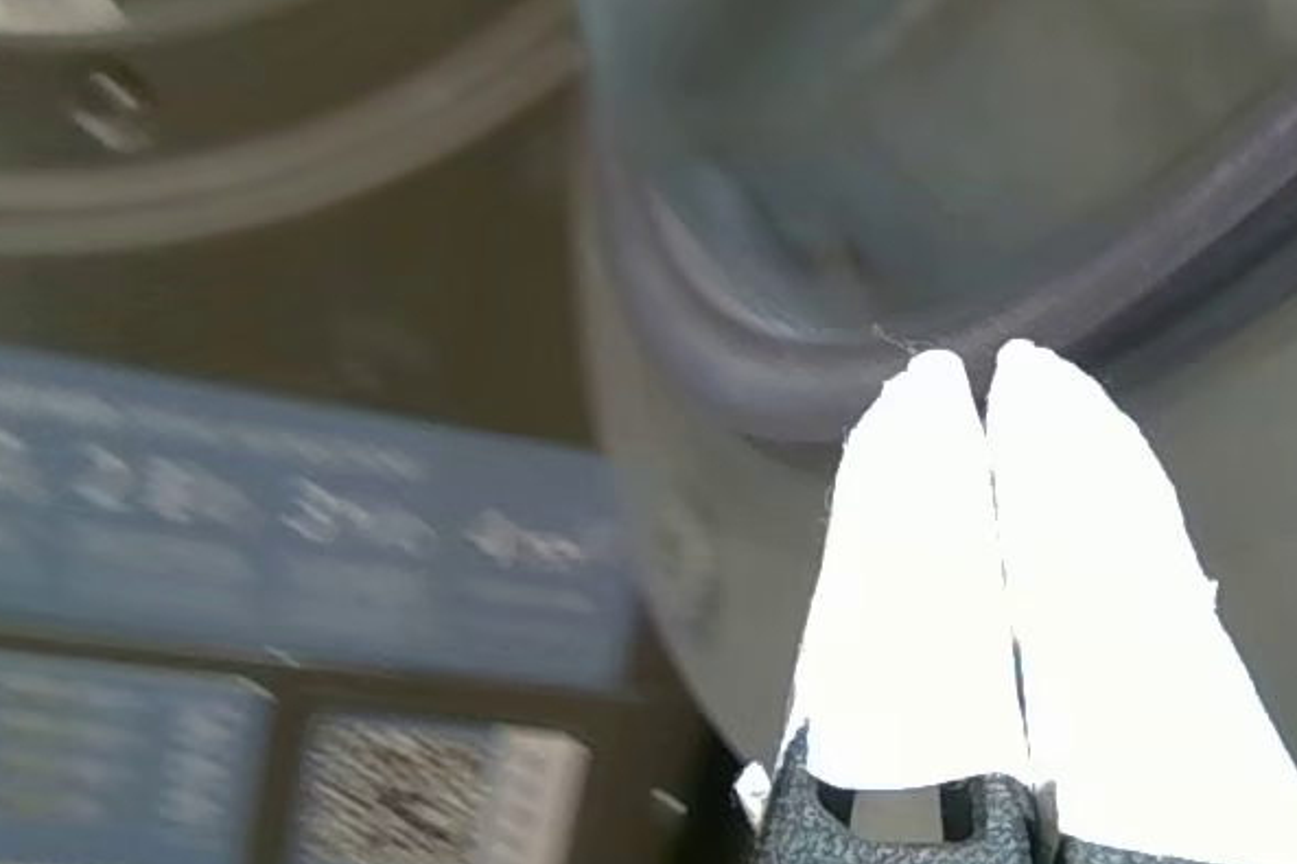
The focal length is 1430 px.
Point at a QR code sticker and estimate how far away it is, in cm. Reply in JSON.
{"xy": [396, 781], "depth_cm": 54.6}
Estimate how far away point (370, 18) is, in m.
0.460
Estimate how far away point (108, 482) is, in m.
0.480
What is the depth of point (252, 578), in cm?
50.4
